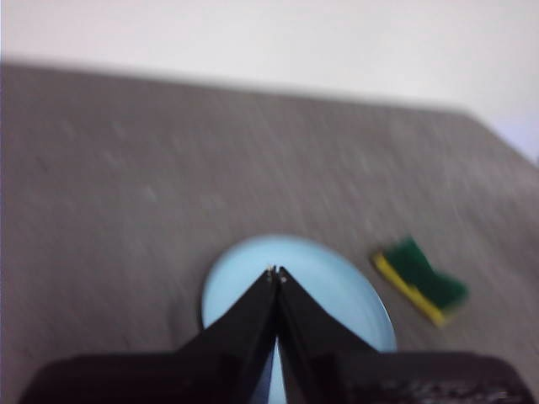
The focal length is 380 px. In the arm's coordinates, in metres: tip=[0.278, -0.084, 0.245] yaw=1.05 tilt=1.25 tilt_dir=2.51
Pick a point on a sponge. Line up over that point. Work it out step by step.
Sponge: pixel (420, 279)
Going straight down, the gripper lands: below the image
Offset right in the image ≈ 0.256 m
Offset up in the image ≈ 0.224 m
Image right, in the arm's axes = (cos(yaw), sin(yaw)) = (cos(1.05), sin(1.05)) = (0.498, 0.867)
Image up, in the arm's axes = (-sin(yaw), cos(yaw)) = (-0.867, 0.498)
Move = offset right × image right + offset up × image up = 0.256 × (0.498, 0.867) + 0.224 × (-0.867, 0.498) = (-0.067, 0.334) m
Target = tip + move = (0.278, -0.084) + (-0.067, 0.334) = (0.211, 0.250) m
Length of the move = √((-0.067)² + 0.334²) = 0.341 m
Lined up already (within 0.02 m)? 0.341 ≥ 0.02, so no
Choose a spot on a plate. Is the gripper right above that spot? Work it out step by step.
Plate: pixel (338, 290)
Going straight down, the gripper lands: below the image
Offset right in the image ≈ 0.145 m
Offset up in the image ≈ 0.192 m
Image right, in the arm's axes = (cos(yaw), sin(yaw)) = (cos(1.05), sin(1.05)) = (0.498, 0.867)
Image up, in the arm's axes = (-sin(yaw), cos(yaw)) = (-0.867, 0.498)
Move = offset right × image right + offset up × image up = 0.145 × (0.498, 0.867) + 0.192 × (-0.867, 0.498) = (-0.094, 0.221) m
Target = tip + move = (0.278, -0.084) + (-0.094, 0.221) = (0.184, 0.137) m
Length of the move = √((-0.094)² + 0.221²) = 0.240 m
Lined up (within 0.02 m)? 0.240 ≥ 0.02, so no
